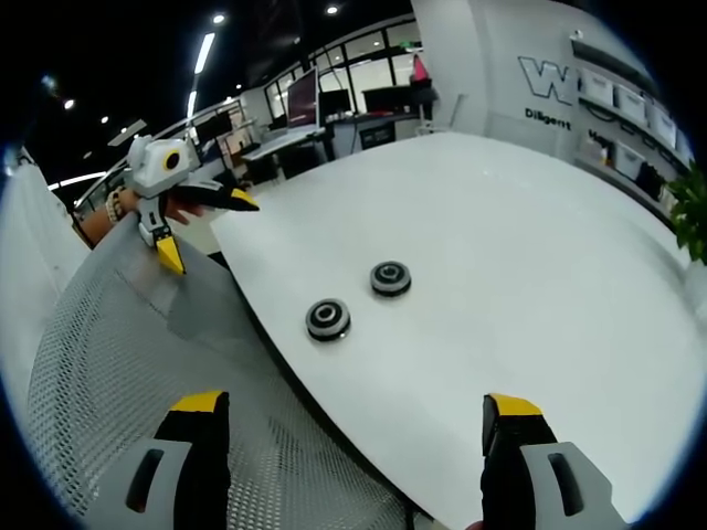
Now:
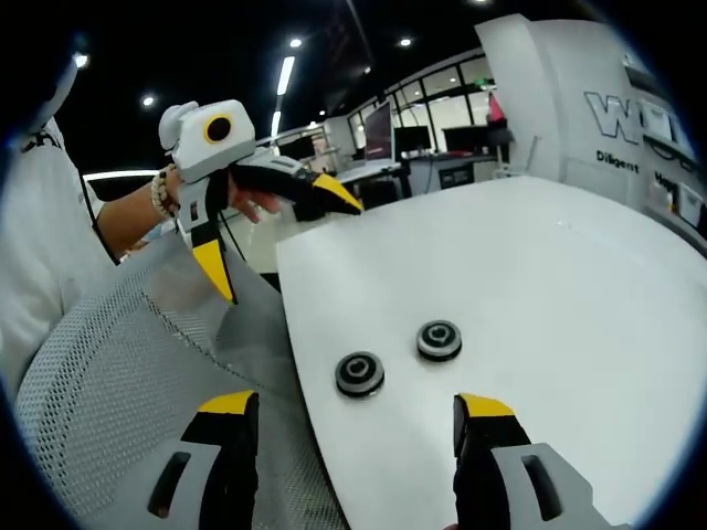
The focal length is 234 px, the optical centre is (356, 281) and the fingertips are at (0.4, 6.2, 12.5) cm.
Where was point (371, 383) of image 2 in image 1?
[340, 325]
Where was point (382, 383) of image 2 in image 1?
[350, 323]
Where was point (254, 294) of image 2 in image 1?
[207, 275]
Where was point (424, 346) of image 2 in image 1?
[378, 284]
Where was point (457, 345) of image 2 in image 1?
[407, 280]
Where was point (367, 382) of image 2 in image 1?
[336, 324]
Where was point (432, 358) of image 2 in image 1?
[387, 293]
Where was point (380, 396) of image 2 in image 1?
[350, 335]
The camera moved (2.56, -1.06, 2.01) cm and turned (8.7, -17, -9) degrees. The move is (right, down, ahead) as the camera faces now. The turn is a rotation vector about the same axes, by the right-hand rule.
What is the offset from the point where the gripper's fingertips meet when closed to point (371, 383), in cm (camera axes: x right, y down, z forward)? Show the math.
Match in image 1: (340, 325)
Lens distortion: small
Corrected for the turn = (340, 325) rotated by (-8.7, 17, 9) degrees = (401, 367)
Shift in x = 401 − 371 = 30 px
Pixels from centre = 401 − 356 = 45 px
Depth = (focal length × move right − pixels from centre × move ahead) ÷ shift = (234 × 2.56 − 45 × 2.01) ÷ 30 = (599.04 − 90.45) ÷ 30 = 508.59 ÷ 30 = 17.0 cm
Right of the camera ≈ 1.2 cm
Down from the camera ≈ 8.0 cm
From the fingertips = (right, down, depth) − fingertips = (1.2, 8.0, 17.0) − (0.4, 6.2, 12.5) = (0.8, 1.8, 4.5) cm
Would the fingertips close on that exact spot? no
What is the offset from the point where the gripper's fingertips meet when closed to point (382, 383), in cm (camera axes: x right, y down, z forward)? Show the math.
Match in image 1: (350, 323)
Lens distortion: too large to triangulate
Depth by eye ≈ 18.5 cm
Right of the camera ≈ 2.2 cm
Down from the camera ≈ 8.7 cm
From the fingertips = (right, down, depth) − fingertips = (2.2, 8.7, 18.5) − (0.4, 6.2, 12.5) = (1.8, 2.5, 6.0) cm
Would the fingertips close on that exact spot? no
